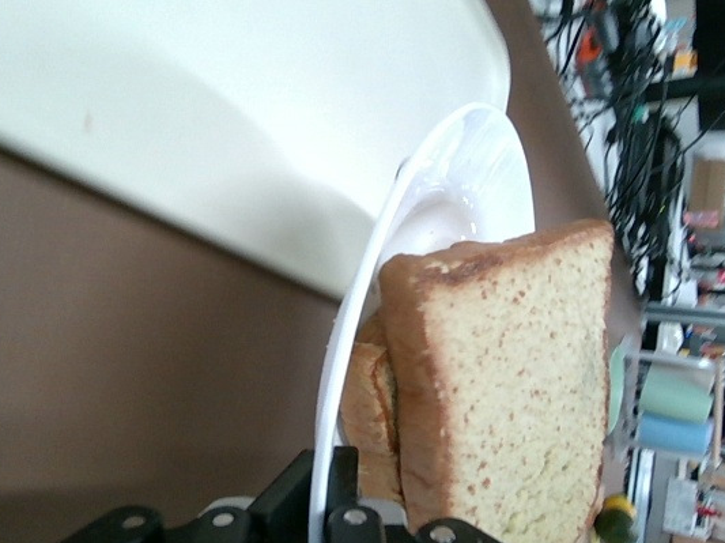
<question>farther from camera: the spot at pixel column 454, row 463 or the spot at pixel column 250, row 14?
a. the spot at pixel column 250, row 14
b. the spot at pixel column 454, row 463</question>
<answer>a.</answer>
<question>Determine whether the spot at pixel column 252, row 376 is positioned farther from the camera than the spot at pixel column 127, row 474.
a. Yes
b. No</question>
<answer>a.</answer>
<question>How far does the spot at pixel column 18, row 90 lie from the point of view of this shot?
a. 165 mm
b. 334 mm</question>
<answer>a.</answer>
<question>Need the farther of the spot at pixel column 246, row 508 and the spot at pixel column 416, row 181 from the camera.
a. the spot at pixel column 246, row 508
b. the spot at pixel column 416, row 181</question>
<answer>b.</answer>
<question>Checking: how far is the spot at pixel column 127, row 474 from the spot at pixel column 454, row 463?
a. 32 mm
b. 263 mm
c. 64 mm
d. 130 mm</question>
<answer>d.</answer>
<question>In three-dimensional space, how far apart are the spot at pixel column 252, row 376 and the spot at pixel column 246, row 508?
a. 368 mm
b. 224 mm
c. 602 mm
d. 137 mm</question>
<answer>d.</answer>
